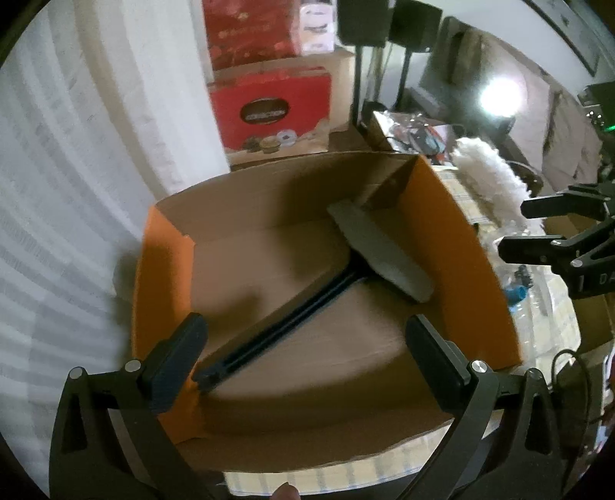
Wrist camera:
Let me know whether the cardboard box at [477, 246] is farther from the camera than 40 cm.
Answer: no
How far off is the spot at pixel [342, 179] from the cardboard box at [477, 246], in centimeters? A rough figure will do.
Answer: A straight line from the cardboard box at [477, 246] to the spot at pixel [342, 179] would be 15 cm long.
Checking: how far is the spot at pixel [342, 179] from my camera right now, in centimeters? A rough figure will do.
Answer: The spot at pixel [342, 179] lies at roughly 24 cm from the camera.
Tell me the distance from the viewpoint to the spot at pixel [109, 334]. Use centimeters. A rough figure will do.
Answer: Measured from the camera, the spot at pixel [109, 334] is 22 cm away.
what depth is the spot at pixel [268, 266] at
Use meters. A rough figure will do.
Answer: The spot at pixel [268, 266] sits 0.25 m from the camera.
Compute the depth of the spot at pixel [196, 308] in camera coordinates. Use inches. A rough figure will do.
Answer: The spot at pixel [196, 308] has a depth from the camera of 9 in.
